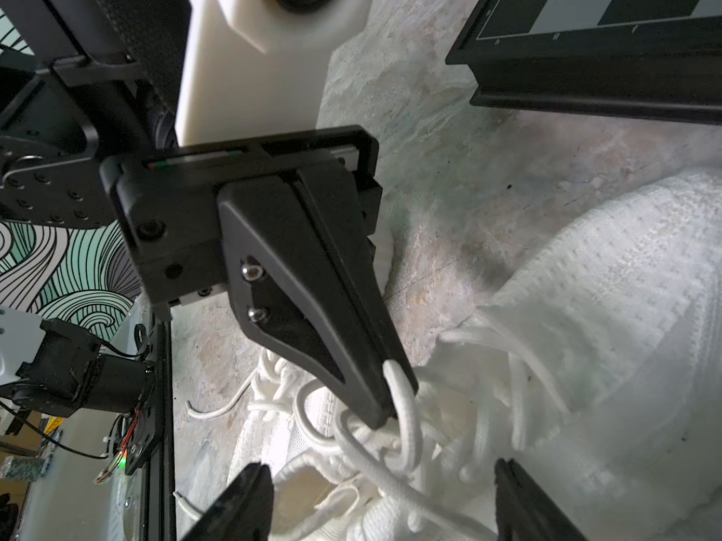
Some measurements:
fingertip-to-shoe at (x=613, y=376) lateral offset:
7.6 cm right
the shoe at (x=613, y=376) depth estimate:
11.3 cm
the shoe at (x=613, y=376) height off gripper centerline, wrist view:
1.2 cm up
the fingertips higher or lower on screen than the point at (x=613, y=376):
lower
